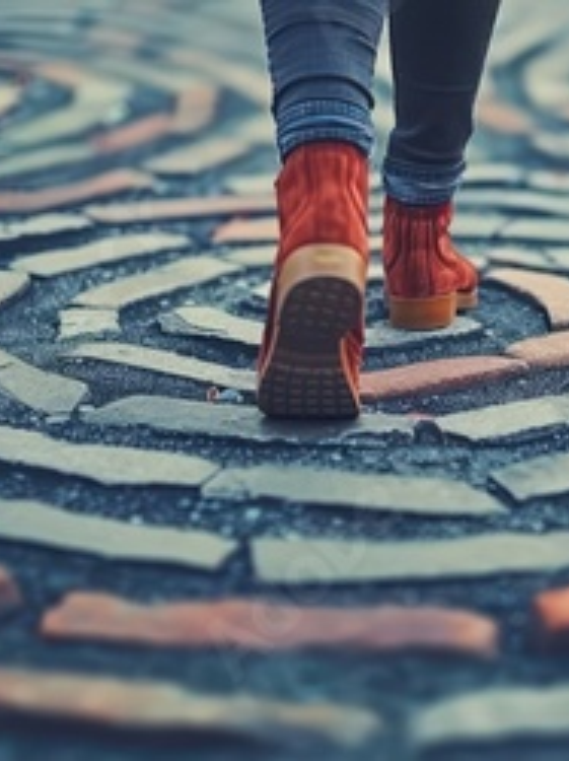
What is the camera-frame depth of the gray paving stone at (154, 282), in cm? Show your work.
Edges: (76, 305), (226, 261)
True size parallel to the image plane ≈ 28.1 cm
Apparent size = √((226 - 76)² + (305 - 261)²) = 156 px
Focal length ≈ 1440 px
Depth = focal length × true size / apparent size = 1440 × 28.1 / 156 = 259.4 cm
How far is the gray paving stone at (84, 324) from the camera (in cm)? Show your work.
Edges: (58, 325), (118, 318)
True size parallel to the image plane ≈ 10.1 cm
Apparent size = √((118 - 58)² + (325 - 318)²) = 60 px
Depth = focal length × true size / apparent size = 1440 × 10.1 / 60 = 242.4 cm
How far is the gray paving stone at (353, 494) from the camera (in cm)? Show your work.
Edges: (204, 483), (506, 508)
True size parallel to the image plane ≈ 37.0 cm
Apparent size = √((506 - 204)² + (508 - 483)²) = 303 px
Depth = focal length × true size / apparent size = 1440 × 37.0 / 303 = 175.8 cm
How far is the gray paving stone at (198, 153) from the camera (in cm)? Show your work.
Edges: (149, 171), (251, 140)
True size parallel to the image plane ≈ 25.4 cm
Apparent size = √((251 - 149)² + (171 - 140)²) = 107 px
Depth = focal length × true size / apparent size = 1440 × 25.4 / 107 = 341.8 cm
